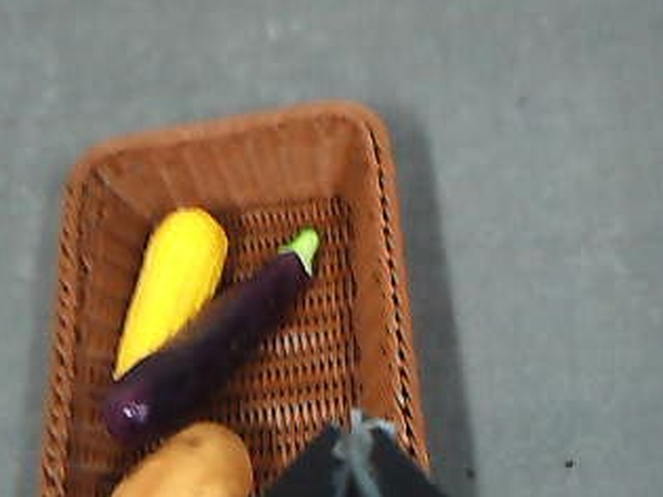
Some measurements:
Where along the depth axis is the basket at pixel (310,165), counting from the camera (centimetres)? 57.6 centimetres.
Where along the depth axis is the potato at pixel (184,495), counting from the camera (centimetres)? 45.5 centimetres.
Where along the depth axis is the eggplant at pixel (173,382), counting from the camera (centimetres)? 47.3 centimetres.
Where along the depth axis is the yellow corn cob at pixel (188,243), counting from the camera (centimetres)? 53.6 centimetres.
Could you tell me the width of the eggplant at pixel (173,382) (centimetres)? 3.4 centimetres.
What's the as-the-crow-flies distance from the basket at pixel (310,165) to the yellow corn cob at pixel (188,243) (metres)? 0.092 metres.
